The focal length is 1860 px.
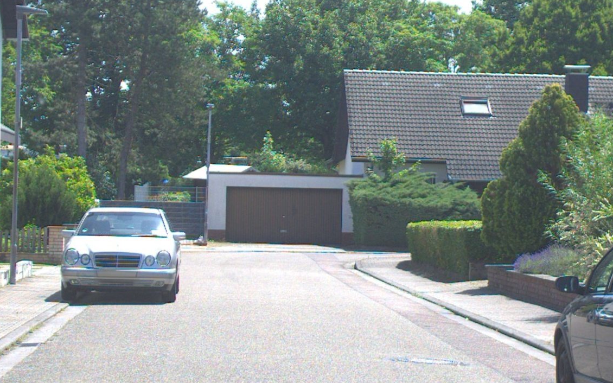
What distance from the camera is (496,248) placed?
130ft

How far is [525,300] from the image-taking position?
99.9ft

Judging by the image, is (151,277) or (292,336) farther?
(151,277)

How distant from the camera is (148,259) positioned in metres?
28.2

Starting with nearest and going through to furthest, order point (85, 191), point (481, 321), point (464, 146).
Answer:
1. point (481, 321)
2. point (85, 191)
3. point (464, 146)

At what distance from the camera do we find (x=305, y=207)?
234 feet

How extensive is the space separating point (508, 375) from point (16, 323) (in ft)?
23.7

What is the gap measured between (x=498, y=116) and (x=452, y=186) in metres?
6.40

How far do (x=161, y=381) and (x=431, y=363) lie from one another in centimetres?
345

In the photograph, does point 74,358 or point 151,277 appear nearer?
point 74,358

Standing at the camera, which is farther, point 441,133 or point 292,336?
point 441,133

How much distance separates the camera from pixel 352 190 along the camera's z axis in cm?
7136

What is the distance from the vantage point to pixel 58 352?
18.0 m

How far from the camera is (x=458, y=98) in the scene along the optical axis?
73.9 meters

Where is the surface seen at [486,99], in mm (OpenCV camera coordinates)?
(7203, -3671, 74382)

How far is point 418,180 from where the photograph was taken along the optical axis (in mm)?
66392

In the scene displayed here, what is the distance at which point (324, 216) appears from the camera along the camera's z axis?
7137 cm

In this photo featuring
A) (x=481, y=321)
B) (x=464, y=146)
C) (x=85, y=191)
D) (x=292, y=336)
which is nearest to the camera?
(x=292, y=336)

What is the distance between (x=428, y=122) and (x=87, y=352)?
5470 cm

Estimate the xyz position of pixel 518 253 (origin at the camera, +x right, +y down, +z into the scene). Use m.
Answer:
(4.56, 1.32, 39.84)

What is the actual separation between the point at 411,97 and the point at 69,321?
52352 millimetres

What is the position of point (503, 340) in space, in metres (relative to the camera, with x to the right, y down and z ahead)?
(2.33, 1.75, 21.96)

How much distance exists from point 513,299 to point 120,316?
30.7 feet
